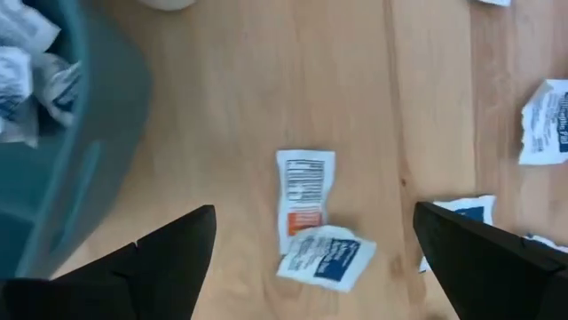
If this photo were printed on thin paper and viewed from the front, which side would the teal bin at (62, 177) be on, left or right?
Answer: Left.
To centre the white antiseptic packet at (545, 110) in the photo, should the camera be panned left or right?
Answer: Right.
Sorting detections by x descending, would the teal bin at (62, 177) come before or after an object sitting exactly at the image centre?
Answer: After.
